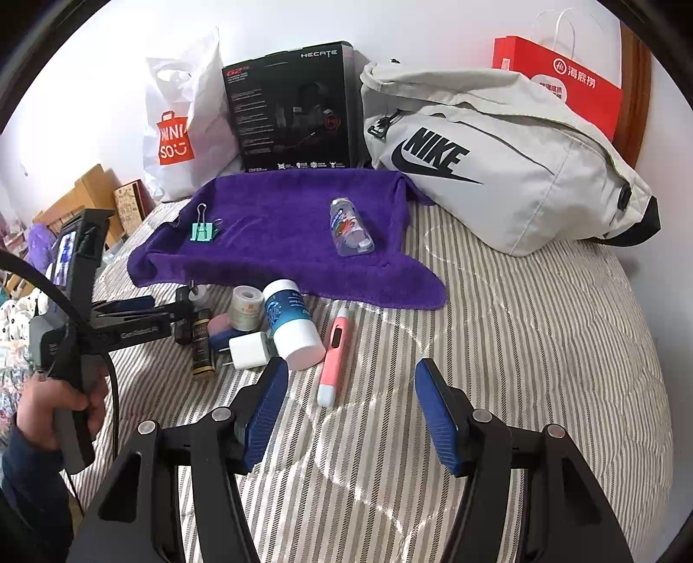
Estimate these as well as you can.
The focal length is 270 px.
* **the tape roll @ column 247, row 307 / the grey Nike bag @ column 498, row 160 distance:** 0.28 metres
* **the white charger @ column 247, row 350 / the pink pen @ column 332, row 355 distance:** 0.07 metres
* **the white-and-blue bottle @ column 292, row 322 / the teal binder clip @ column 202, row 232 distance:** 0.23 metres
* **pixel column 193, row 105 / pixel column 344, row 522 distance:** 0.56 metres
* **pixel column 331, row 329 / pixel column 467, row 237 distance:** 0.21 metres
